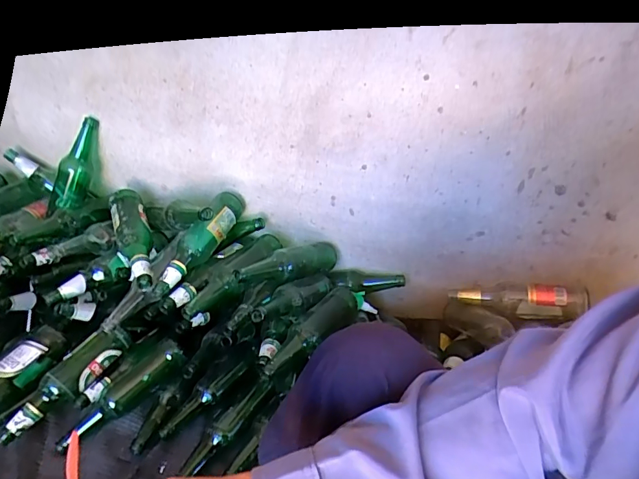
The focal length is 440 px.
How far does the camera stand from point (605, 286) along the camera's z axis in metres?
0.853

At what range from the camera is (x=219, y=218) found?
2.932 feet

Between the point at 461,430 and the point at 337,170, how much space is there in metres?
0.612

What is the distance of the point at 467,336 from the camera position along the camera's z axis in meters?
0.900

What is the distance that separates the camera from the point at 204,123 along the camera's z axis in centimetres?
87.5

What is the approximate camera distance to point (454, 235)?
0.882 meters

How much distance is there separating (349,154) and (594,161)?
426 mm

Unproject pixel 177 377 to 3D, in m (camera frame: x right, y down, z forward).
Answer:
(-0.277, 0.269, 0.853)

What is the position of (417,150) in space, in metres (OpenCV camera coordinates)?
(0.185, -0.167, 0.823)

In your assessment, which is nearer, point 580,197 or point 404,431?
point 404,431

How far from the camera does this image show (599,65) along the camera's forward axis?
2.262ft

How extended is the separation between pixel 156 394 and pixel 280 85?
0.627 m

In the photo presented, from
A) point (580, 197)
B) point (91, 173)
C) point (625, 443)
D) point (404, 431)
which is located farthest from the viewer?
point (91, 173)

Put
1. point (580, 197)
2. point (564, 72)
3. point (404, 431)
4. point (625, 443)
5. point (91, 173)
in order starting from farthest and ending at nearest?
point (91, 173) → point (580, 197) → point (564, 72) → point (404, 431) → point (625, 443)

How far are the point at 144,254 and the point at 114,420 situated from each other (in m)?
0.307

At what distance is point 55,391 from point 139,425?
0.161 metres

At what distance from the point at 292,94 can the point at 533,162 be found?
1.472 feet

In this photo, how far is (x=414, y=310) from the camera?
1008mm

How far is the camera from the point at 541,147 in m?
0.763

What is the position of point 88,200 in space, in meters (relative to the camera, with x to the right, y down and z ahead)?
(-0.534, -0.089, 1.011)

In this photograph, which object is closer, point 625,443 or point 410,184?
point 625,443

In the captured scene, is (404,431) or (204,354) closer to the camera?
(404,431)

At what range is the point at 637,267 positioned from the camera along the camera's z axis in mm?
826
